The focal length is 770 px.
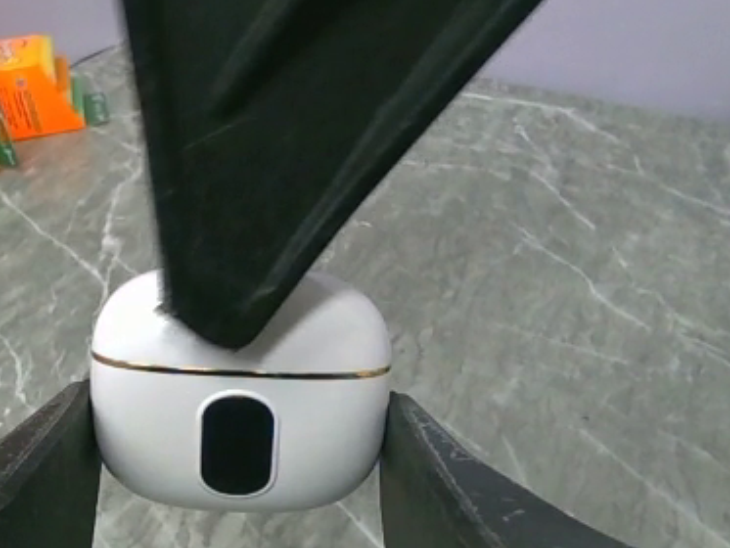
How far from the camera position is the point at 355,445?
5.13 inches

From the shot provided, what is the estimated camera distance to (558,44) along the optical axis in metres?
0.739

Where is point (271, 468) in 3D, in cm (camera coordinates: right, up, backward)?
(-1.6, -3.3, -12.8)

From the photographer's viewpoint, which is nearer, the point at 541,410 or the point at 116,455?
the point at 116,455

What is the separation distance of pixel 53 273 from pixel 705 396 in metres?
0.414

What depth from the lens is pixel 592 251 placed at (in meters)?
0.527

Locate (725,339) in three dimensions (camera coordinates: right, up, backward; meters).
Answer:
(0.204, -0.038, -0.459)

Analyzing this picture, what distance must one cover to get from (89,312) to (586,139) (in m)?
0.411

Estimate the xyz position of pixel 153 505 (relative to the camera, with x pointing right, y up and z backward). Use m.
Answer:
(-0.105, -0.116, -0.368)

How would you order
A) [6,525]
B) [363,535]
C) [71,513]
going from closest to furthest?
[6,525] → [71,513] → [363,535]

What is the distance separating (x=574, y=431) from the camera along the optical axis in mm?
405

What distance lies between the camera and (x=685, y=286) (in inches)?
19.52

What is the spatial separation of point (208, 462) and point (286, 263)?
4.0 cm

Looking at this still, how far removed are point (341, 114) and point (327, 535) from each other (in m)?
0.289

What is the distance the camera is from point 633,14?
69.4 cm

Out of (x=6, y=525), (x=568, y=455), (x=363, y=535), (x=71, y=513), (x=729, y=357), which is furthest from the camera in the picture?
(x=729, y=357)

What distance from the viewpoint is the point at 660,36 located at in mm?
692

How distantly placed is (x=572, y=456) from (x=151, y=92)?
34.0cm

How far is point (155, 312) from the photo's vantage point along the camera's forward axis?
0.415 ft

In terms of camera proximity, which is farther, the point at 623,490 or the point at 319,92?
the point at 623,490

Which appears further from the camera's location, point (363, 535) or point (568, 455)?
point (568, 455)

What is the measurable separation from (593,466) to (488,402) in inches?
2.48

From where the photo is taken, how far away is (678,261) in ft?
1.698
